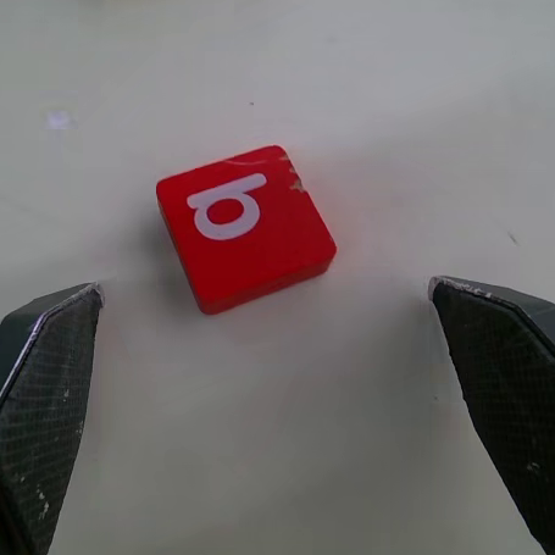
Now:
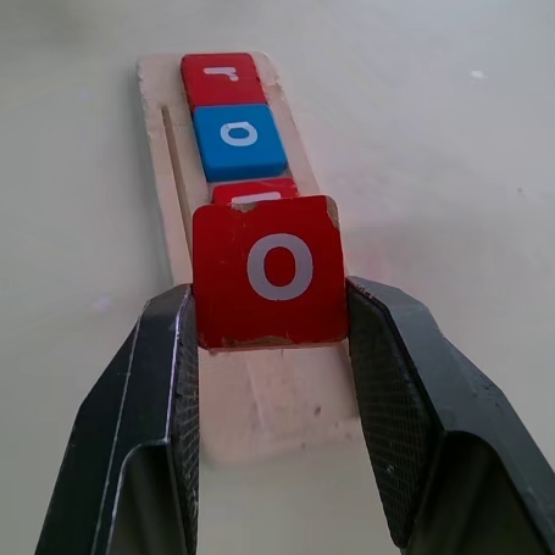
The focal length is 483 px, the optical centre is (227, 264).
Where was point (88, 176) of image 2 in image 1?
out of view
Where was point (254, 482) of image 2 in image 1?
[151, 1]
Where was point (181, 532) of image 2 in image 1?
on the gripper
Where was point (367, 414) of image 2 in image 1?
on the gripper
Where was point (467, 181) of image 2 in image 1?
out of view
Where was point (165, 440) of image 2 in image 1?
on the gripper
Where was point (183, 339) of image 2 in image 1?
on the gripper
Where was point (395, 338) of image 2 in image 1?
on the gripper
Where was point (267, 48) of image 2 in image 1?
out of view
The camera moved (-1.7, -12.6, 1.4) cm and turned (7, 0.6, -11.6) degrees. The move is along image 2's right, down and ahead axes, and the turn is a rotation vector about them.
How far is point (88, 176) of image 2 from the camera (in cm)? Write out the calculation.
Same point in image 1: out of view, so can't triangulate
Estimated depth ≈ 18.3 cm
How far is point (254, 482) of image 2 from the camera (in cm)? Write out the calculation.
Same point in image 1: (151, 1)
Lens distortion: small
Without the rotation = (151, 1) rotated by (-7, -0.6, 11.6) degrees = (196, 63)
Parallax in y = 63 - 482 = -419 px
Pixels from centre = 63 - 264 = -201 px
Depth = (focal length · move down - pixels from centre · move ahead) / parallax = (483 · (-12.6) - (-201) · 1.4) / (-419) = (-6085.8 - (-281.4)) / (-419) = -5804.4 / (-419) = 13.9 cm
